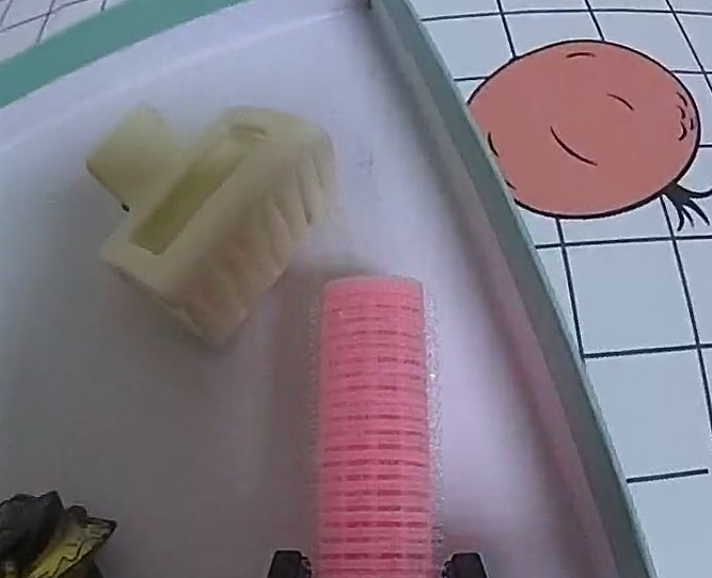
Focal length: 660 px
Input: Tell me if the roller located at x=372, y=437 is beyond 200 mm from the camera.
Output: No.
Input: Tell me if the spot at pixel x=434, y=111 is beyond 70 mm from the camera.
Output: Yes.
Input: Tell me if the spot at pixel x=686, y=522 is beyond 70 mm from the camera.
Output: Yes.
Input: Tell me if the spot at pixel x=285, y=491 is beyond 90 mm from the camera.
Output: Yes.
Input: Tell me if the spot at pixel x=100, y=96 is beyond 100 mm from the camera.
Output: Yes.
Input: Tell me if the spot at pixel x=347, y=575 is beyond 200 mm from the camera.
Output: No.
